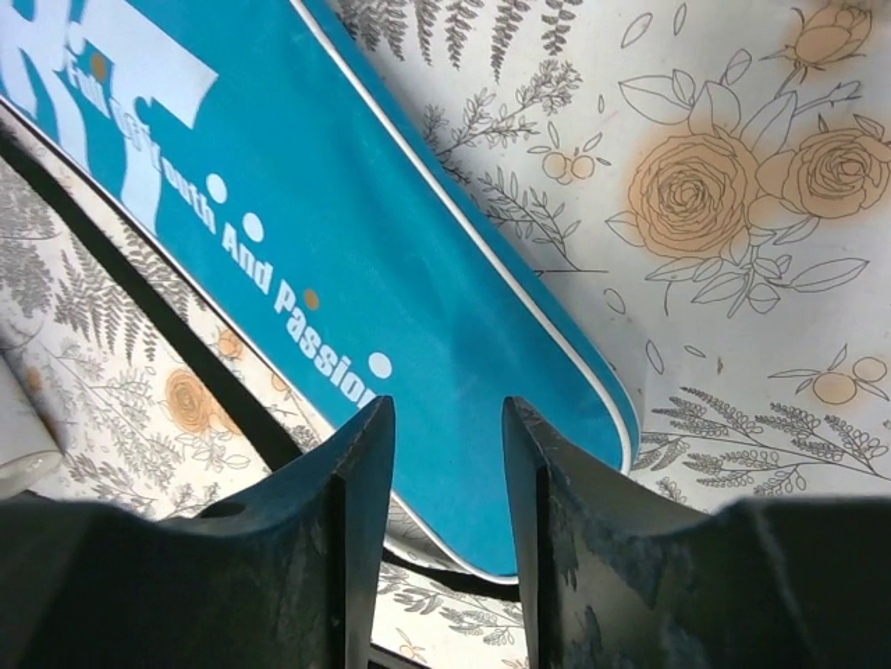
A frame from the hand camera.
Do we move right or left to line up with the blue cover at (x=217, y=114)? Left, that's it.
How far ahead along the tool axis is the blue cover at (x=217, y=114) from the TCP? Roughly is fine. It's 13 cm.
